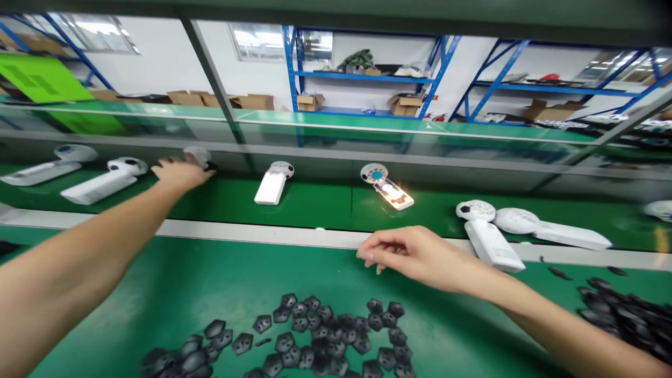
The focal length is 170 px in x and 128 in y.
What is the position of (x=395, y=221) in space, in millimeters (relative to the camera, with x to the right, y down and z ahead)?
(132, 94, 371)

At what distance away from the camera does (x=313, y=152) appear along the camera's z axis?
690 millimetres

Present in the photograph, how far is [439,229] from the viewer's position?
0.37 metres

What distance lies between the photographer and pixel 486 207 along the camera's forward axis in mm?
325

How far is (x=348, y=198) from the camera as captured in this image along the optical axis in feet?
1.32

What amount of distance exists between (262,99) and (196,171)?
9.503ft

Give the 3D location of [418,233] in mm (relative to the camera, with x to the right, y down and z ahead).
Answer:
(95, 68, 192)

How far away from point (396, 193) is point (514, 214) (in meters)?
0.22

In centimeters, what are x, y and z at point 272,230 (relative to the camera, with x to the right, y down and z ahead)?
(-11.6, 10.0, 30.7)

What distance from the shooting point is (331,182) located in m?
0.47

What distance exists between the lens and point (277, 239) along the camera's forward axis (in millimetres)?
293

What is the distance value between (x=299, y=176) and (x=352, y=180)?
0.16 metres

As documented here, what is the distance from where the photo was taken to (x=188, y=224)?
1.013 ft

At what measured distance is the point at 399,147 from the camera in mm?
2802

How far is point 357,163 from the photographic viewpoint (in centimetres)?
55.6
